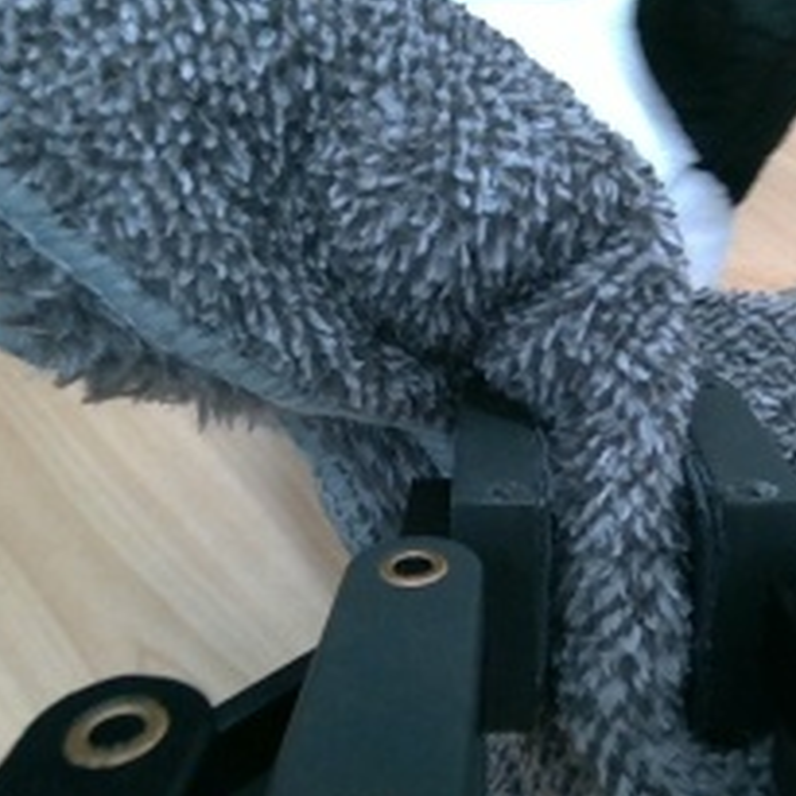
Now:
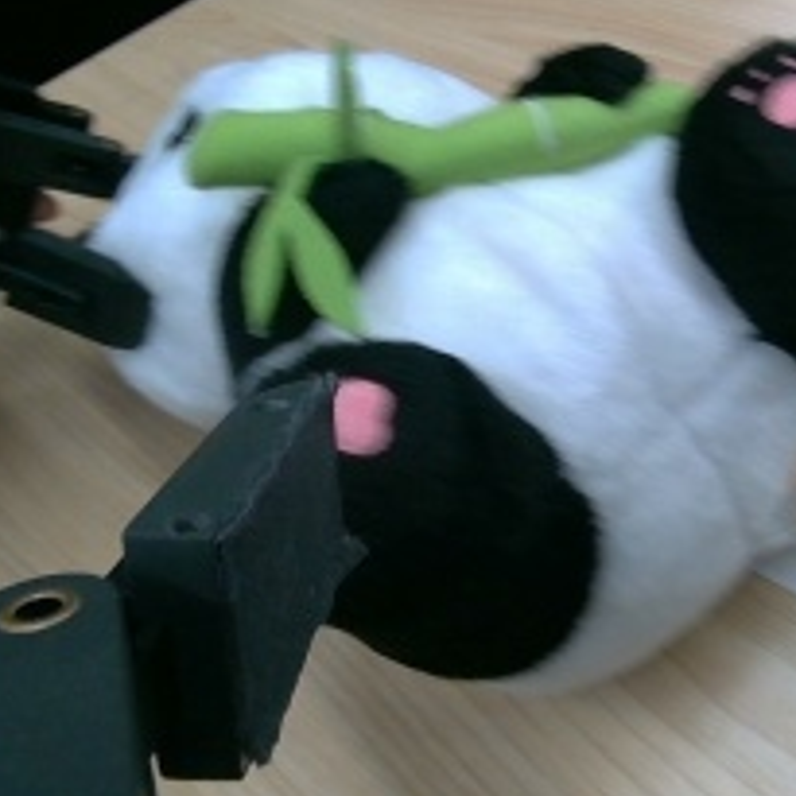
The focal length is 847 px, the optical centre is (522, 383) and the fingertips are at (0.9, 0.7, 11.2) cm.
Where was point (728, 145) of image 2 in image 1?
out of view
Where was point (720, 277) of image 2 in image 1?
[672, 106]
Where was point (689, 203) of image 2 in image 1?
[650, 36]
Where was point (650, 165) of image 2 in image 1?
out of view
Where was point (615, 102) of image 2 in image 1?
out of view
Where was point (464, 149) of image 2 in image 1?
out of view
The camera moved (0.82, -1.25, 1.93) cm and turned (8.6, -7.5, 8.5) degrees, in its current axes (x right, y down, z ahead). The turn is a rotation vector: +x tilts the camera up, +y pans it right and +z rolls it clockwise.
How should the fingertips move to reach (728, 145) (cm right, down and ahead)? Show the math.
In image 1: out of view, so can't triangulate
Depth ≈ 16.4 cm
Right of the camera = (x - centre x) · depth / focal length = (728 - 522) · 16.4 / 847 = 4.0 cm
Down from the camera = (y - centre y) · depth / focal length = (145 - 383) · 16.4 / 847 = -4.6 cm
From the fingertips = (right, down, depth) - fingertips = (4.0, -4.6, 16.4) - (0.9, 0.7, 11.2) = (3.1, -5.3, 5.2) cm
If I closed now, would that point be between the fingertips? no
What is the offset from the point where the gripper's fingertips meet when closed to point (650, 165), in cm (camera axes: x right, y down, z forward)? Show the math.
In image 1: out of view, so can't triangulate
Depth ≈ 18.4 cm
Right of the camera = (x - centre x) · depth / focal length = (650 - 522) · 18.4 / 847 = 2.8 cm
Down from the camera = (y - centre y) · depth / focal length = (165 - 383) · 18.4 / 847 = -4.7 cm
From the fingertips = (right, down, depth) - fingertips = (2.8, -4.7, 18.4) - (0.9, 0.7, 11.2) = (1.9, -5.4, 7.2) cm
If I closed now, would that point be between the fingertips? no
